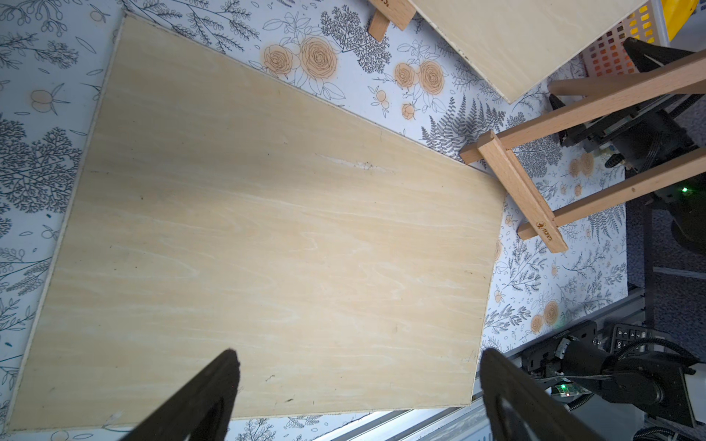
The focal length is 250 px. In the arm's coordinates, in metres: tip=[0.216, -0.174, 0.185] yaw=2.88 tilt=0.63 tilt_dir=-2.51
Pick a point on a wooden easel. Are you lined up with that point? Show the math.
Wooden easel: at (611, 94)
Going straight down, the gripper lands at: (287, 274)
Gap right in the image: about 0.283 m
Gap up in the image: about 0.163 m
Image right, in the arm's axes = (cos(yaw), sin(yaw)) = (cos(2.88), sin(2.88)) = (-0.966, 0.259)
Image up, in the arm's axes = (-sin(yaw), cos(yaw)) = (-0.259, -0.966)
Move = gap right * image right + gap up * image up = 0.283 * (-0.966, 0.259) + 0.163 * (-0.259, -0.966) = (-0.316, -0.084) m
New position = tip + move = (0.216, -0.174) + (-0.316, -0.084) = (-0.100, -0.258) m
Distance to move = sqrt((-0.316)^2 + (-0.084)^2) = 0.327 m
Lined up (within 0.02 m)? 0.327 >= 0.02, so no
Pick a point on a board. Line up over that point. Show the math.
Board: at (268, 230)
Going straight down, the gripper lands at: (287, 274)
Gap right in the image: about -0.017 m
Gap up in the image: about 0.041 m
Image right, in the arm's axes = (cos(yaw), sin(yaw)) = (cos(2.88), sin(2.88)) = (-0.966, 0.259)
Image up, in the arm's axes = (-sin(yaw), cos(yaw)) = (-0.259, -0.966)
Move = gap right * image right + gap up * image up = -0.017 * (-0.966, 0.259) + 0.041 * (-0.259, -0.966) = (0.006, -0.044) m
New position = tip + move = (0.216, -0.174) + (0.006, -0.044) = (0.222, -0.218) m
Distance to move = sqrt(0.006^2 + (-0.044)^2) = 0.044 m
Lined up already (within 0.02 m)? 0.044 >= 0.02, so no
